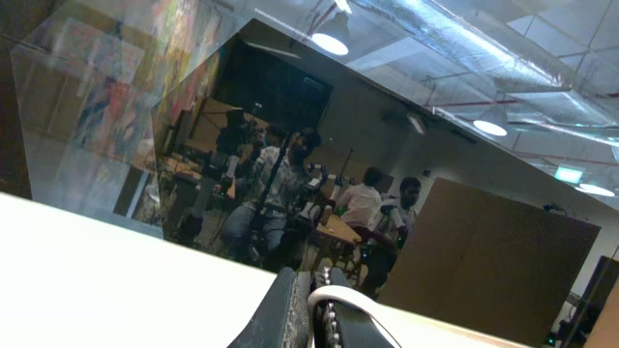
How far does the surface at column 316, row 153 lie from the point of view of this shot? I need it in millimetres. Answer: About 714 millimetres.
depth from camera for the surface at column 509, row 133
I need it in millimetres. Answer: About 3197 millimetres.
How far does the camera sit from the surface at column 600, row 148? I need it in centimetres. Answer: About 302.1 centimetres.
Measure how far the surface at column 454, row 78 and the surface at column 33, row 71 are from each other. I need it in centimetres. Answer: About 279.1 centimetres.
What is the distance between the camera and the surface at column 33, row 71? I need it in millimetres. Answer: About 580 millimetres.
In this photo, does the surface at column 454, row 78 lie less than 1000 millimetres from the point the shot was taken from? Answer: Nope.
